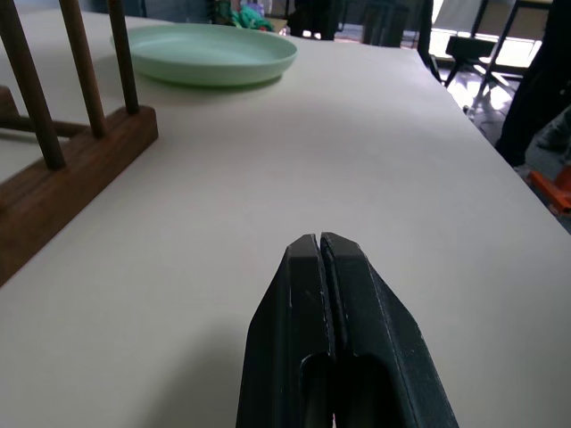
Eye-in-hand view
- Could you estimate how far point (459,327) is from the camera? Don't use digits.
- Thirteen centimetres.
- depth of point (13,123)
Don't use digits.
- Twenty-two centimetres.
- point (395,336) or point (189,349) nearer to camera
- Point (395,336).
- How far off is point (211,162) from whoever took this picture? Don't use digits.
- Twenty-two centimetres.
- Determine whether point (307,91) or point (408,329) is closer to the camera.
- Point (408,329).
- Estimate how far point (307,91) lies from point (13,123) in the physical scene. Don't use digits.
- Twenty-four centimetres.
